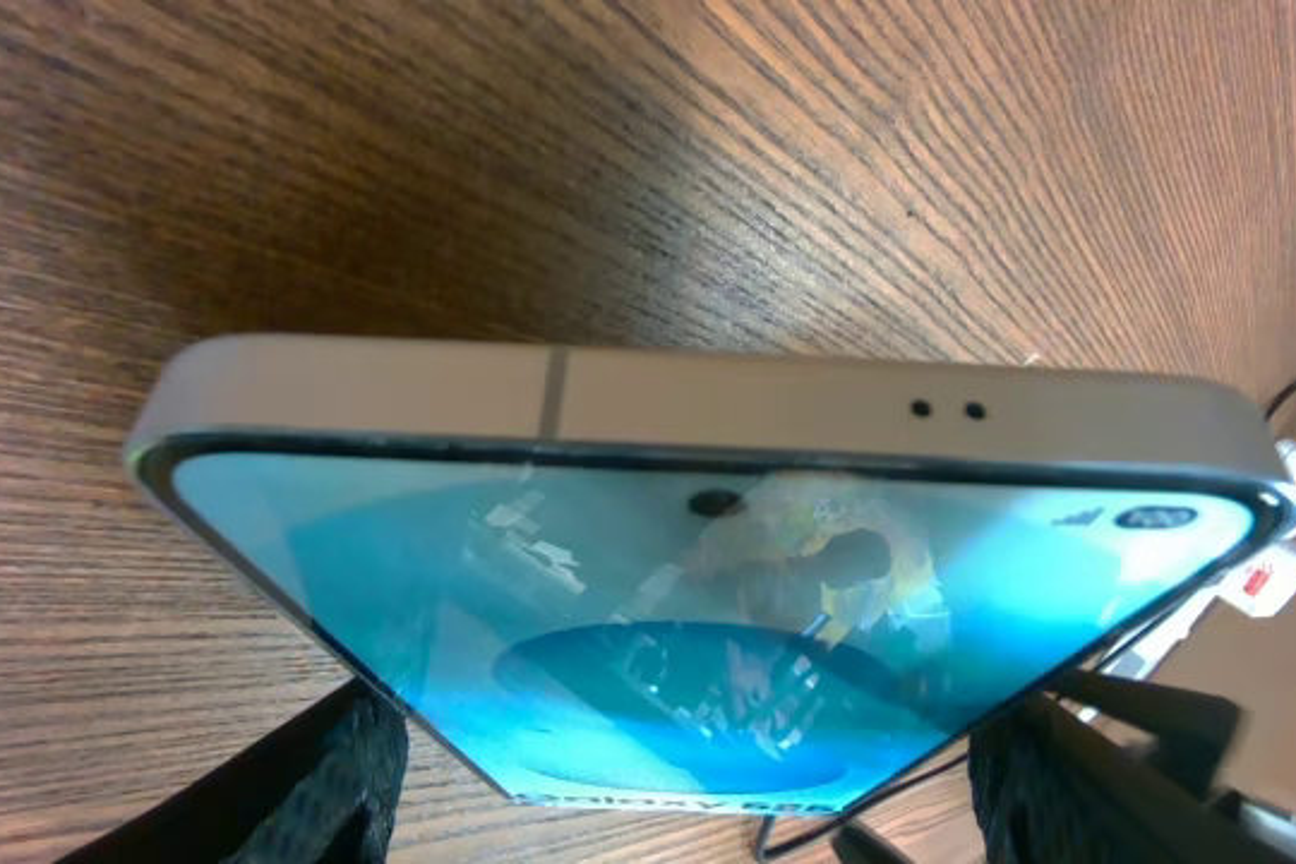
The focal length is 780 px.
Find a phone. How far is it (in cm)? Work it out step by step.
Pixel: (694, 574)
Edge pixels: (226, 560), (1171, 604)
Apparent size = sqrt((1171 - 226)**2 + (604 - 560)**2) = 946 px
Real size ~ 7.5 cm
Depth = focal length * real size / apparent size = 780 * 7.5 / 946 = 6.2 cm
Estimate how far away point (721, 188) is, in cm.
11.0
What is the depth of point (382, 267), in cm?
8.7
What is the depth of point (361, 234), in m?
0.08
